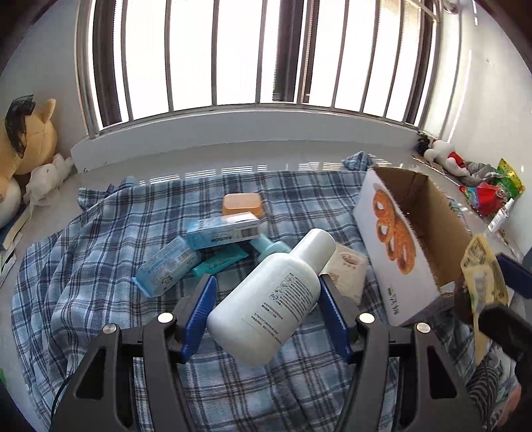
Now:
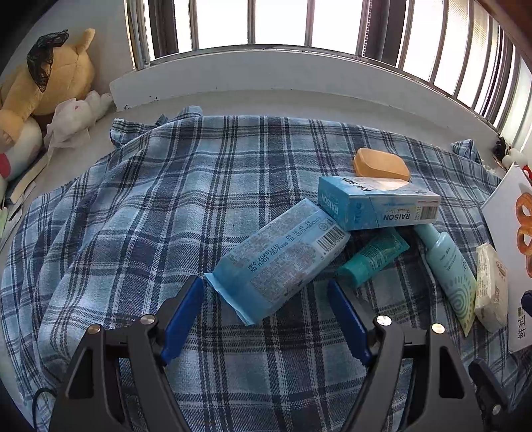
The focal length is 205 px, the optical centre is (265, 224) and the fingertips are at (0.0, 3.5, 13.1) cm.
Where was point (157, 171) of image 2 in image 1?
[110, 227]
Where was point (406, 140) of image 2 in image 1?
[278, 174]
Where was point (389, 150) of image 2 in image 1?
[259, 187]
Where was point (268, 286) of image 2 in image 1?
[153, 279]
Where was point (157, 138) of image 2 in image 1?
[107, 205]
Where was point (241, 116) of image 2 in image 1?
[156, 184]
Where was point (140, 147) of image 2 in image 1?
[98, 212]
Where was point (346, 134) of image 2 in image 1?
[224, 184]
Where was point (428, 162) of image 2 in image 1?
[297, 188]
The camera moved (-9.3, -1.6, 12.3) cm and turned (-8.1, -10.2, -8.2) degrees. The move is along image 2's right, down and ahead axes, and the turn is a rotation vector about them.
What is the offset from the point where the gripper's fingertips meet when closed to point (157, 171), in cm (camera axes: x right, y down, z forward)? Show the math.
Same point in image 1: (110, 227)
Lens distortion: too large to triangulate
Depth by eye ≈ 17.7 cm
Right of the camera ≈ -10.6 cm
Down from the camera ≈ -5.2 cm
Offset = (right, down, depth) − fingertips = (-10.6, -5.2, 17.7) − (0.0, 3.5, 13.1) = (-10.6, -8.7, 4.6) cm
Is that point where the fingertips would close? no
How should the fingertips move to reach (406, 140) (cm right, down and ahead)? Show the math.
Same point in image 1: (278, 174)
Lens distortion: too large to triangulate
Depth by eye ≈ 21.8 cm
Right of the camera ≈ 19.6 cm
Down from the camera ≈ -11.8 cm
Offset = (right, down, depth) − fingertips = (19.6, -11.8, 21.8) − (0.0, 3.5, 13.1) = (19.6, -15.3, 8.7) cm
Is that point where the fingertips would close? no
